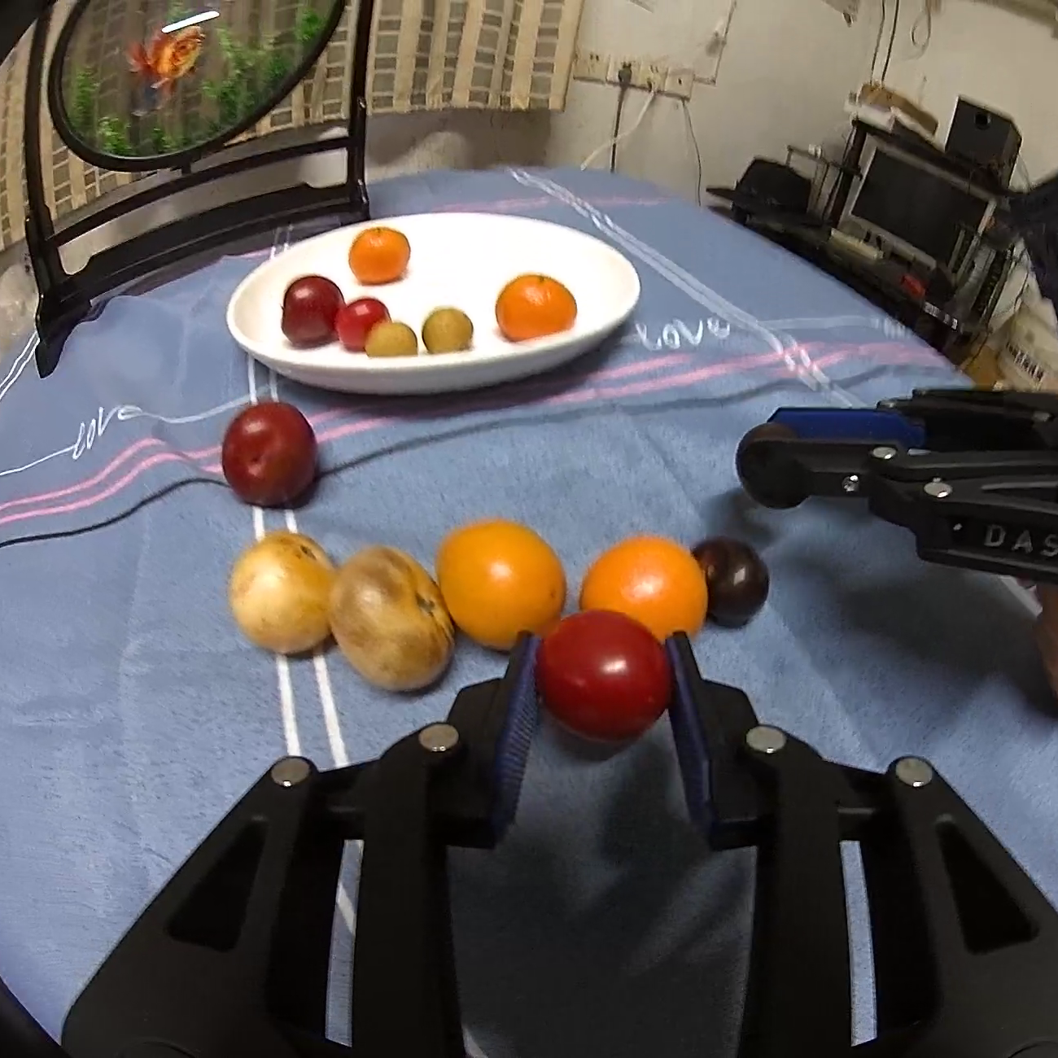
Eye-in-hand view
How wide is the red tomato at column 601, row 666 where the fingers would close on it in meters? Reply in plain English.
Maybe 0.030 meters.

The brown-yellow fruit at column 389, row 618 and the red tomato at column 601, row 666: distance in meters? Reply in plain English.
It comes to 0.056 meters.

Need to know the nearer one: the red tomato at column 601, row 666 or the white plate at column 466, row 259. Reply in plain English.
The nearer one is the red tomato.

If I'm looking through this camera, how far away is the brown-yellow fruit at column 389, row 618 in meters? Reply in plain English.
Approximately 0.117 meters.

